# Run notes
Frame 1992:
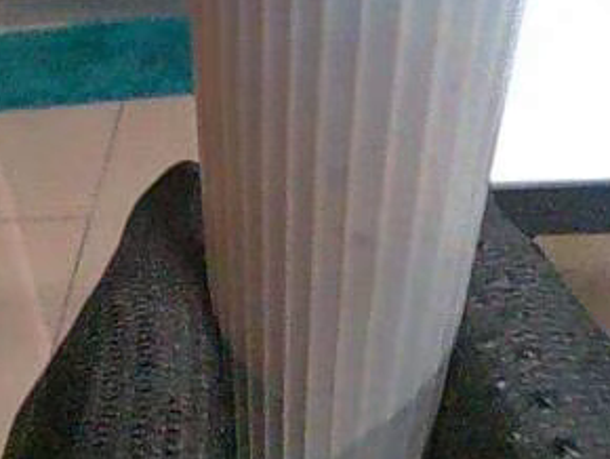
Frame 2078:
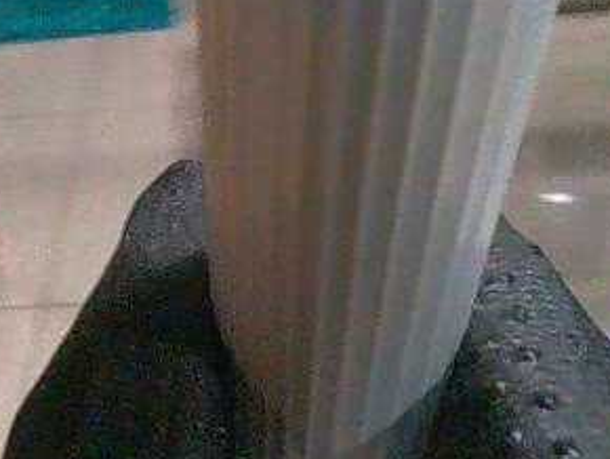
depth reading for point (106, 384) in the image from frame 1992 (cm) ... 6.2
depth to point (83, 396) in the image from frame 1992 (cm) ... 6.2
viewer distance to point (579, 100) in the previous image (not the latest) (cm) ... 24.9
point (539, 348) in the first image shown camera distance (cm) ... 6.6
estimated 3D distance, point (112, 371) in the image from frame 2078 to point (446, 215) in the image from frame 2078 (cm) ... 2.7
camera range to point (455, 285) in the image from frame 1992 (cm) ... 6.6
